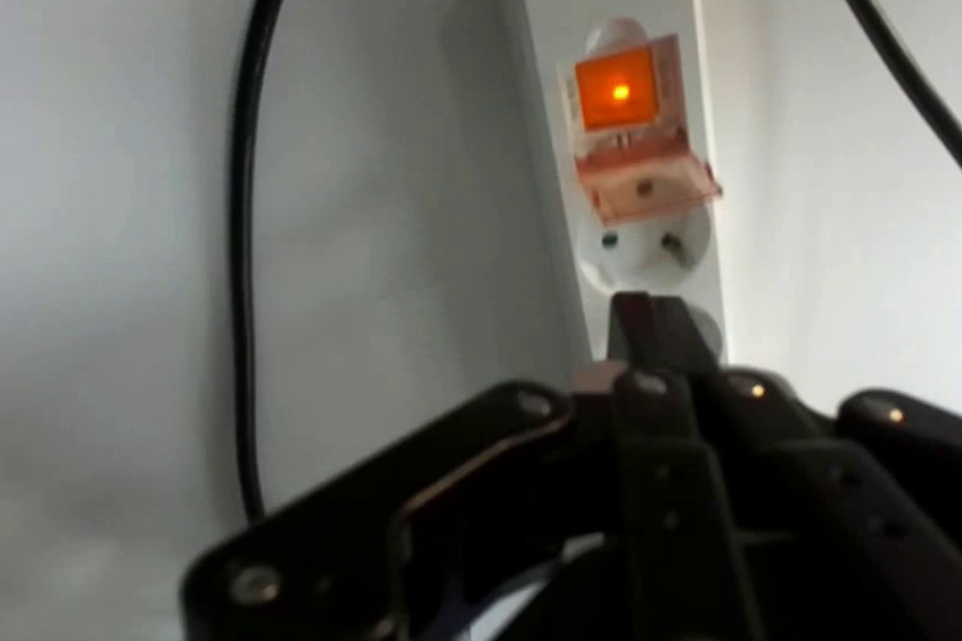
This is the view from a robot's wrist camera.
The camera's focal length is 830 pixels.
In reality, the orange square at x=616, y=75 is 21 millimeters wide.
